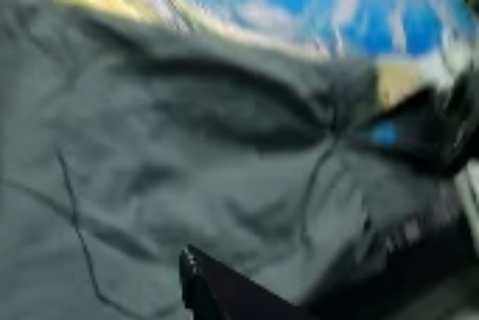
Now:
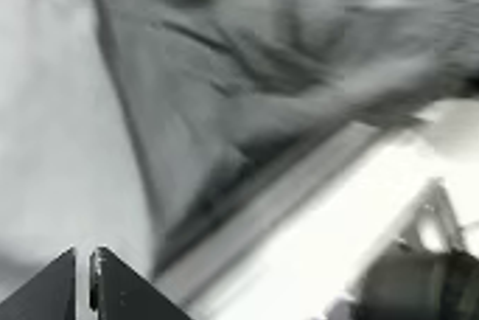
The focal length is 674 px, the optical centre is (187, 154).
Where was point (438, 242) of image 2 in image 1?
out of view
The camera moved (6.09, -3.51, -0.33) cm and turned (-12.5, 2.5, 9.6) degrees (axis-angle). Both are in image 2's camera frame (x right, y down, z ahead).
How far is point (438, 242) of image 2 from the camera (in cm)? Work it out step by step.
Same point in image 1: out of view, so can't triangulate
Estimated depth ≈ 60.6 cm
